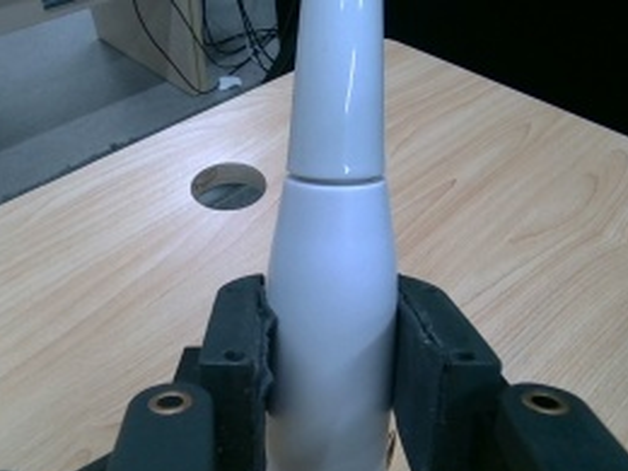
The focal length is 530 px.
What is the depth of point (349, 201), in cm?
8.6
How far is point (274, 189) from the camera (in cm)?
33.8
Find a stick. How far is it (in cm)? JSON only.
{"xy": [332, 320], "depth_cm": 8.9}
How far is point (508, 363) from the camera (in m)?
0.251
